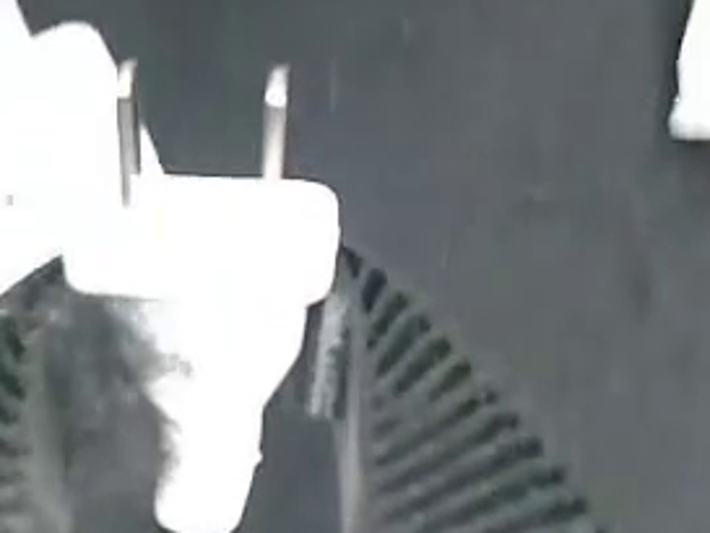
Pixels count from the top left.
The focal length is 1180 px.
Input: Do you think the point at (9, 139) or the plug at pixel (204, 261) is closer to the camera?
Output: The plug at pixel (204, 261).
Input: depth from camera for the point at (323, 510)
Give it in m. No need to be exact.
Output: 0.20m.
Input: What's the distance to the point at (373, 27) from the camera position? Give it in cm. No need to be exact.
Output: 19cm.
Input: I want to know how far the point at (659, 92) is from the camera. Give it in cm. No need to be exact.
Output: 22cm.
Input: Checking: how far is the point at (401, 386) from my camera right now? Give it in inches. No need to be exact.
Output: 4in.
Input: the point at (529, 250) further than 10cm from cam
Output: Yes.
